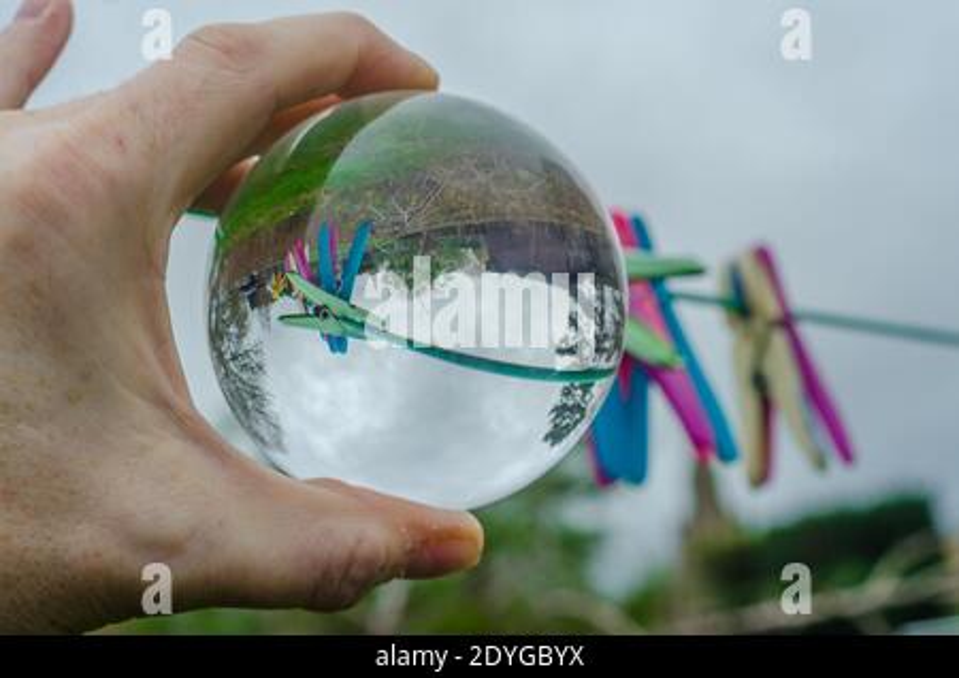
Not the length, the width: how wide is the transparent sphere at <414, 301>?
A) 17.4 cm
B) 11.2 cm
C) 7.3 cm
C) 7.3 cm
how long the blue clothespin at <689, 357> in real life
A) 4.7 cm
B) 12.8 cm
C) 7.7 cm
C) 7.7 cm
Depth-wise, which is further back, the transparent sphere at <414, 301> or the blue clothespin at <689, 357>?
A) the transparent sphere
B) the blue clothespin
B) the blue clothespin
